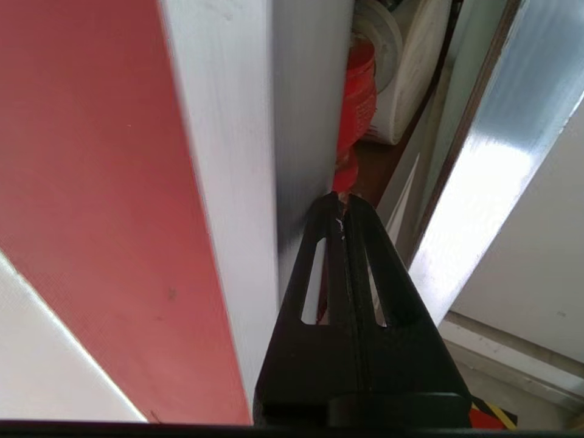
Range to the point at column 412, row 52? Reply in plain English.
Answer: Along the camera's viewing axis, the point at column 412, row 52 is 477 mm out.
please estimate depth for the point at column 568, row 201
Reply in plain English.
Answer: Relative to the camera, the point at column 568, row 201 sits at a depth of 841 mm.
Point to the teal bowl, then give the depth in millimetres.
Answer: No teal bowl in view, so I can't say.
Tell me which of the red valve and the point at column 558, row 358 is more distant from the lens. Reply in plain English.
Answer: Of the pair the red valve and the point at column 558, row 358, the one farther out is the point at column 558, row 358.
